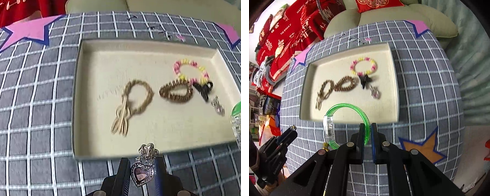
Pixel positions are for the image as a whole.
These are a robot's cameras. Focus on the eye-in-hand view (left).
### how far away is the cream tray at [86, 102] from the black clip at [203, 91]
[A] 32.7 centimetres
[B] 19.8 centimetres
B

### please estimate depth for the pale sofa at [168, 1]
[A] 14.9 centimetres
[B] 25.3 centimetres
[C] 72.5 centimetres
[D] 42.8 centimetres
C

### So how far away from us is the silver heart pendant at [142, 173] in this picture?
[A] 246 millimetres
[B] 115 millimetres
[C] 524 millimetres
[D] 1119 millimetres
B

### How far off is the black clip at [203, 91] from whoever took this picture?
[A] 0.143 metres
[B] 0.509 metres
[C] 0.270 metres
C

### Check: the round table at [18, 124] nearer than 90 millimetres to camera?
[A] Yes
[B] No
B

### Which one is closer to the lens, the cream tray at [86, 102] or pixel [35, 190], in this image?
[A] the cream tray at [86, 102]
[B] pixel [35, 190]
B

